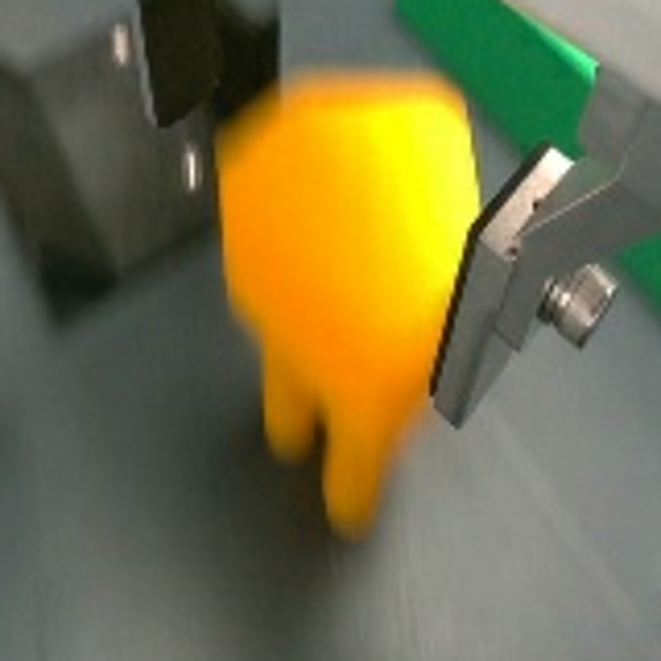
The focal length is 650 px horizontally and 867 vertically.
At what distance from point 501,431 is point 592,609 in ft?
0.179

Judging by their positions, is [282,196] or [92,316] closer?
[282,196]

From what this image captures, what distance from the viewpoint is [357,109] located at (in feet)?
0.547

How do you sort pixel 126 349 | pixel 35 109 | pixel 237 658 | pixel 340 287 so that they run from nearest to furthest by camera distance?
pixel 340 287
pixel 237 658
pixel 126 349
pixel 35 109

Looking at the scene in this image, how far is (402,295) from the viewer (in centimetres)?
15.0

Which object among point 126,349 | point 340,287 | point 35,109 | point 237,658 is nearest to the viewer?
point 340,287

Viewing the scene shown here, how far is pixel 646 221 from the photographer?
0.327 feet

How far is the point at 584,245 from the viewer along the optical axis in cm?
10.8

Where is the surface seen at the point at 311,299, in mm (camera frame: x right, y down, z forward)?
(-5, -6, 157)

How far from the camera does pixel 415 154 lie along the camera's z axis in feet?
0.538

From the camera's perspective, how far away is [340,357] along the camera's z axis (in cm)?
15.6

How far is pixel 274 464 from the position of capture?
0.771ft

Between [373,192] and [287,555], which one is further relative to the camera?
[287,555]

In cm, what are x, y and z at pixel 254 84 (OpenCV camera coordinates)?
(-3.1, -7.3, 25.4)

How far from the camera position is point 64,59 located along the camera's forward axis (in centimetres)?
31.2

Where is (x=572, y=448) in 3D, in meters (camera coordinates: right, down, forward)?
(0.090, 0.033, 0.248)

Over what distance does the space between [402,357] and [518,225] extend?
0.042 m

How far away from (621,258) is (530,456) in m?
0.086

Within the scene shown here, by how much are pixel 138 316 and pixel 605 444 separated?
18.5cm

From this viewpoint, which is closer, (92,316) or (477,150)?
(92,316)

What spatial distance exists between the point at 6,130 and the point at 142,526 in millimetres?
137

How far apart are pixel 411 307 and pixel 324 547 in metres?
0.097

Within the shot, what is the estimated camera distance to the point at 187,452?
23.4cm
